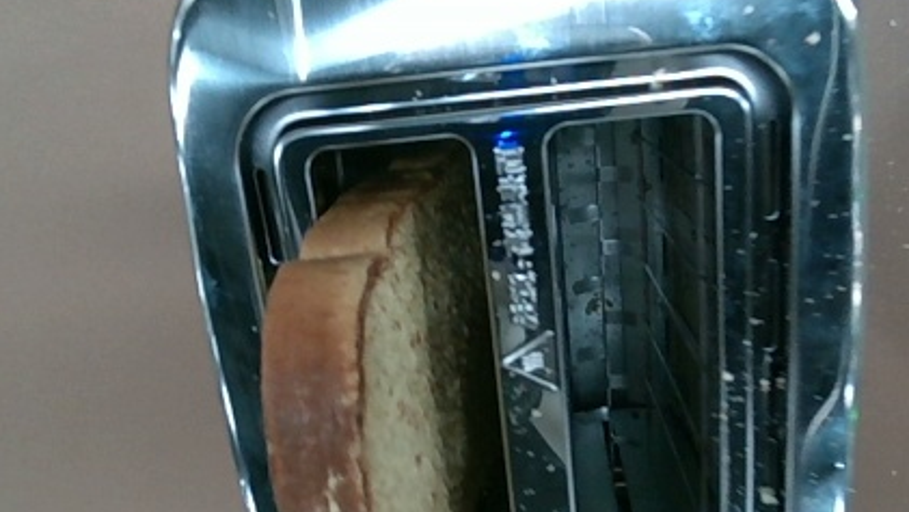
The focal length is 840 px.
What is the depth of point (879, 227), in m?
0.362
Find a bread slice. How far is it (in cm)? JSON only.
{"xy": [376, 368], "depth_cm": 16.3}
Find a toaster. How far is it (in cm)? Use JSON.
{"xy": [603, 11], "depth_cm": 16.7}
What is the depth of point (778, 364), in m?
0.192
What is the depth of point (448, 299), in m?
0.224
